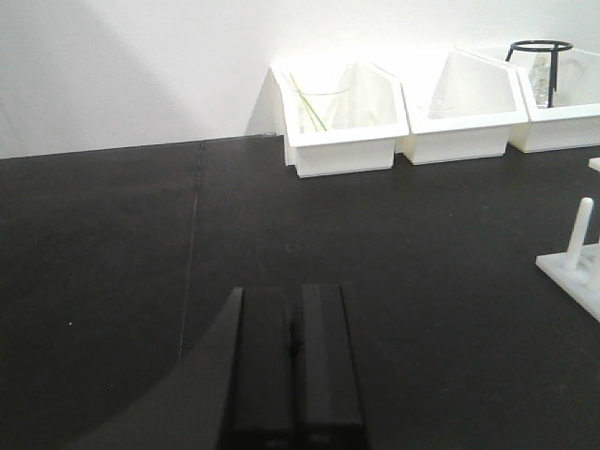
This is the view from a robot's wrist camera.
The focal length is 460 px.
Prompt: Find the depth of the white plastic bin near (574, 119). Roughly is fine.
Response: I'd say 616 mm.

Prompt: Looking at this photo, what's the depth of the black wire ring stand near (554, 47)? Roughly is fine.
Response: Around 651 mm.

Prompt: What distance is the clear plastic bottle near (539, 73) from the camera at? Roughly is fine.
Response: Roughly 680 mm.

